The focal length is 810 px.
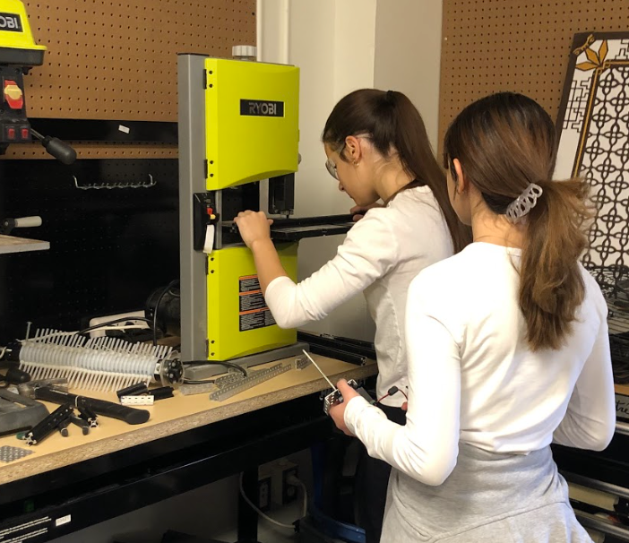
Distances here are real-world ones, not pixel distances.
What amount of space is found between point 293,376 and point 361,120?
63cm

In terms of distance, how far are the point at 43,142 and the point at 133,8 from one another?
711 millimetres

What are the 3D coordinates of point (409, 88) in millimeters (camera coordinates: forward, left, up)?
(2867, -333, 643)

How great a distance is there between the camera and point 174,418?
1.64m

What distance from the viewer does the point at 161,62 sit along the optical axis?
7.62 ft

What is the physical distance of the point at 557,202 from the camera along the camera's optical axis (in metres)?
1.30

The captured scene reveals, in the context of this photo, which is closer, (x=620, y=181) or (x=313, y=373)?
(x=313, y=373)

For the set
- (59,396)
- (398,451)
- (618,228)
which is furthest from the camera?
(618,228)

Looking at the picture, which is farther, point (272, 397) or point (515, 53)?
point (515, 53)

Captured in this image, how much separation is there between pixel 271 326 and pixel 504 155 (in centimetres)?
89

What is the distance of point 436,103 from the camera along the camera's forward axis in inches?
119

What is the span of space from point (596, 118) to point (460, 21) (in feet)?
2.17

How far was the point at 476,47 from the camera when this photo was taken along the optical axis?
2914 millimetres

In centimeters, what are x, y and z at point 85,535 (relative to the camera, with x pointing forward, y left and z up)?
(232, 66, -76)

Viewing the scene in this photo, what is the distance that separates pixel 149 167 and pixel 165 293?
15.1 inches

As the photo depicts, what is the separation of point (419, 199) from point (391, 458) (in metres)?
0.68

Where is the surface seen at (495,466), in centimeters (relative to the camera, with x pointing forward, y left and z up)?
(138, -31, -34)

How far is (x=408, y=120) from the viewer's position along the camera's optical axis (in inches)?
73.2

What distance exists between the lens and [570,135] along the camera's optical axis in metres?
2.63

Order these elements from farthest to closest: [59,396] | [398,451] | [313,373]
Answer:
[313,373] → [59,396] → [398,451]

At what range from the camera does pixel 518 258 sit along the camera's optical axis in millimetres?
1324

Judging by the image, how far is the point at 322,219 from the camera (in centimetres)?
213
